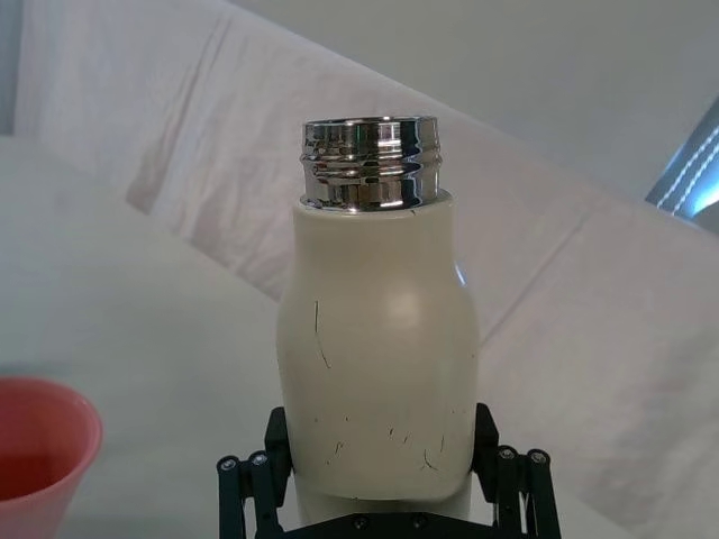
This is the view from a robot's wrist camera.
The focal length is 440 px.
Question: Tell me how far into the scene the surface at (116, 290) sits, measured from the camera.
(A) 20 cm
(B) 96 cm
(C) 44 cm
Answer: (C)

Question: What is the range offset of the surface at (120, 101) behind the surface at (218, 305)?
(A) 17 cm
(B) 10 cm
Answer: (A)

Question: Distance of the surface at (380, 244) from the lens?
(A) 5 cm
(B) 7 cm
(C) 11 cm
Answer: (C)

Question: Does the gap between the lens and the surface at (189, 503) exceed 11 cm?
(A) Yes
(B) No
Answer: (A)

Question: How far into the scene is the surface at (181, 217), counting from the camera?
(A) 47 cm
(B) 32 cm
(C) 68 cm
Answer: (C)

